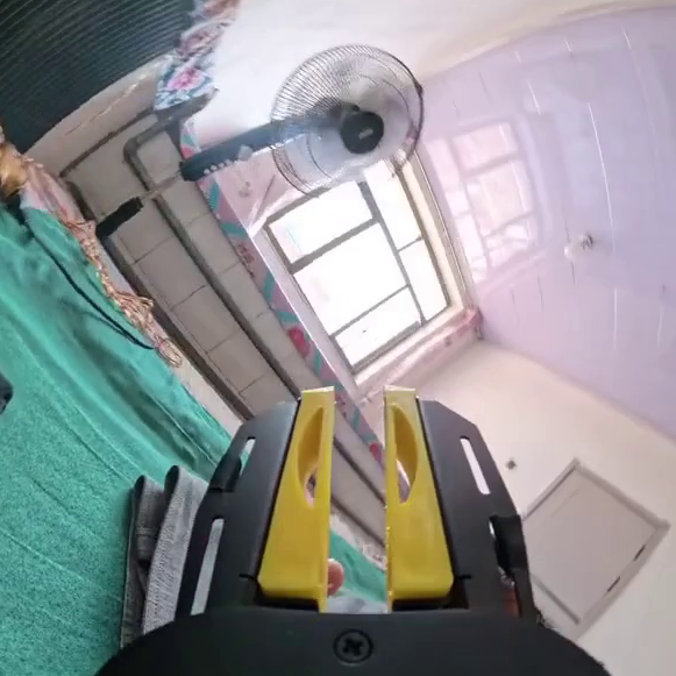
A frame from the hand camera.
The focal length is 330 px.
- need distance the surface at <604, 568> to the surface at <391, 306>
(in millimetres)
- My estimate is 4120 mm.
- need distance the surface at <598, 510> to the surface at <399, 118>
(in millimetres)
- My estimate is 3864 mm.
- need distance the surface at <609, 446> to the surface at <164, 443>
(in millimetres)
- My estimate is 4362 mm.
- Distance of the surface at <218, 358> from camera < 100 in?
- Yes
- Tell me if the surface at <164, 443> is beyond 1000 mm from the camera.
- No
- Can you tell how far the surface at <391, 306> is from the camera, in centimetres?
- 460.0 cm.
